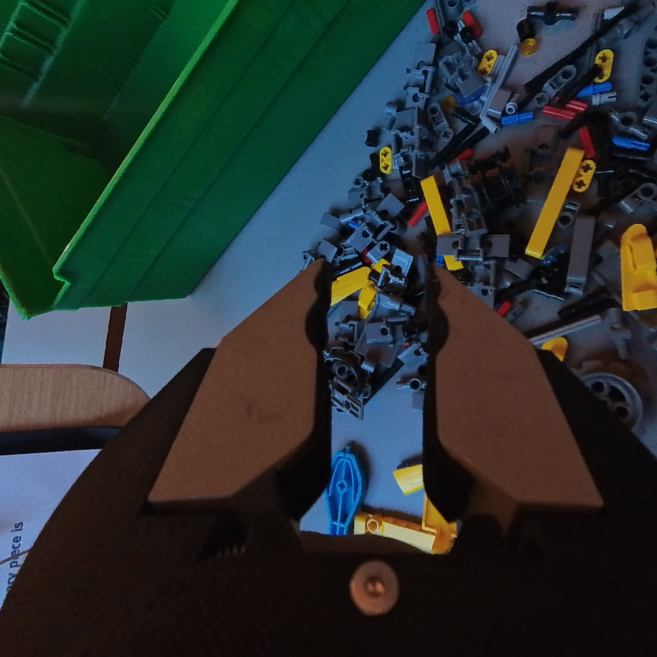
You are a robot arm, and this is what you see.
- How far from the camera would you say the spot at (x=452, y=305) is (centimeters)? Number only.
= 10.5
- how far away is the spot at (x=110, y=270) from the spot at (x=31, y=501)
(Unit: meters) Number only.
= 0.123
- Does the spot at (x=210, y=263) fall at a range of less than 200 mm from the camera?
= No
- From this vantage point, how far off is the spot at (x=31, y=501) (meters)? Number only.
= 0.229
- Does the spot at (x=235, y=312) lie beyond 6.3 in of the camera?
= Yes
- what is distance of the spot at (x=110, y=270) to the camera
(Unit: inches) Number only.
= 9.7
